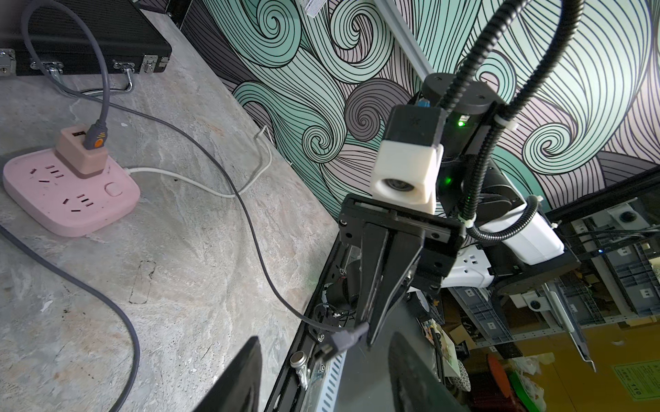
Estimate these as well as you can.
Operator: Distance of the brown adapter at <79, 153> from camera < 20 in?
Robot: yes
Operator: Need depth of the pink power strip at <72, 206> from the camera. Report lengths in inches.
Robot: The pink power strip at <72, 206> sits about 10.5 in away.
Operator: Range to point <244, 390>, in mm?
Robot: I'd estimate 73 mm.
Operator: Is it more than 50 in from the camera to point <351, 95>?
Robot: no
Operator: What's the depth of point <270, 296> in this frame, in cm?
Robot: 43.6 cm or so.
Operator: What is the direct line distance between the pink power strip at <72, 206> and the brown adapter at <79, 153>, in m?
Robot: Straight line: 0.058 m.
